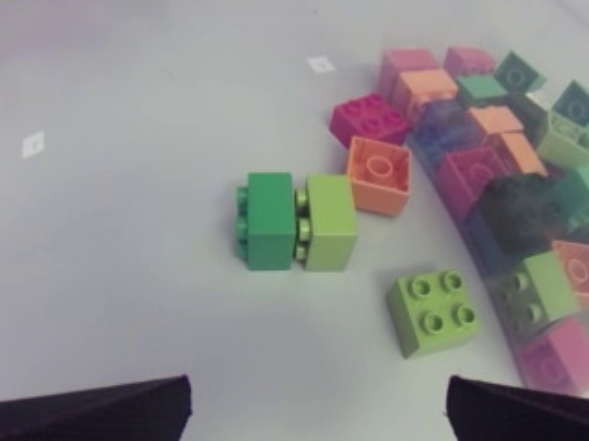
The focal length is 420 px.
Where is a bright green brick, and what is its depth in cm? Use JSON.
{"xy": [434, 315], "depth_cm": 17.0}
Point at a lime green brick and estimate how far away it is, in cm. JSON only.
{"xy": [326, 238], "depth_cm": 17.0}
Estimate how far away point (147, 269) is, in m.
0.18
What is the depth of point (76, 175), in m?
0.20
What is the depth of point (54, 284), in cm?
17.1
